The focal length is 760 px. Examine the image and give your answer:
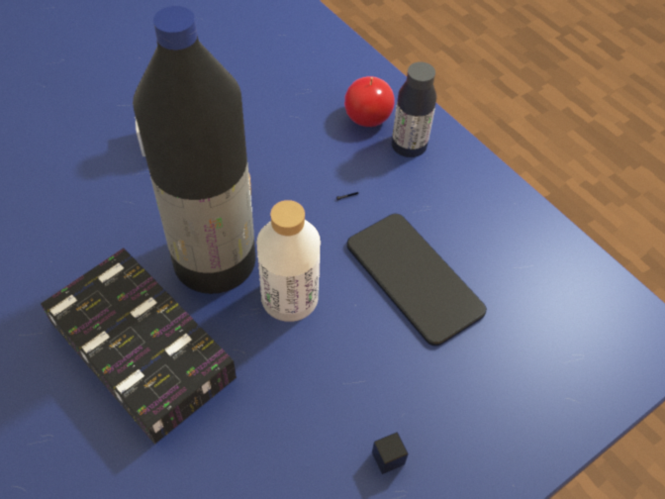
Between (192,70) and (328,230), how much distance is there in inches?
11.95

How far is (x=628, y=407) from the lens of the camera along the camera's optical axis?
0.723 m

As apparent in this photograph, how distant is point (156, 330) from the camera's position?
0.710 m

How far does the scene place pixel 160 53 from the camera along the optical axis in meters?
0.563

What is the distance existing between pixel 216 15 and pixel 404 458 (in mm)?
663

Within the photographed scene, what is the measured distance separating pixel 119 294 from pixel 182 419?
0.137 meters

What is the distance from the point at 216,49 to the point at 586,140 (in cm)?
143.6

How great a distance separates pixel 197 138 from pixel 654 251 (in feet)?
5.319

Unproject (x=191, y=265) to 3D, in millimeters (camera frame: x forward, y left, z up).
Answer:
(741, 139, -16)

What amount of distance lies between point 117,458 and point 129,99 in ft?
1.507

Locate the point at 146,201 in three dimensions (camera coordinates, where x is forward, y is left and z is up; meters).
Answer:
(0.845, 0.208, 0.054)

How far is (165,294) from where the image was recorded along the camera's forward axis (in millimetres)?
732

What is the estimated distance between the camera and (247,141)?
903 mm

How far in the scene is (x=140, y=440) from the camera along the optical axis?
688 millimetres

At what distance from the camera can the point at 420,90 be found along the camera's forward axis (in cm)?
81.9

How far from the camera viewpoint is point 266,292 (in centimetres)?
73.6

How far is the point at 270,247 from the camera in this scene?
2.233ft

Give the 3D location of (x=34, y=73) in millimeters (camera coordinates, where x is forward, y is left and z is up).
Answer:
(957, 380, 224)
